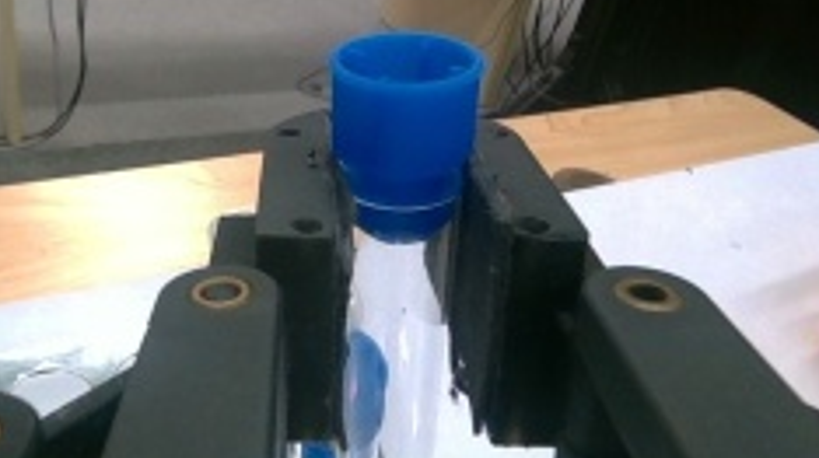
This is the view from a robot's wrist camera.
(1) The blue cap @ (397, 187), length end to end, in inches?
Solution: 1.1 inches.
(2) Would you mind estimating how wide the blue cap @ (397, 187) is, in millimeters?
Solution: 18 millimeters.
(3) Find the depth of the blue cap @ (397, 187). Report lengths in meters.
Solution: 0.095 meters.
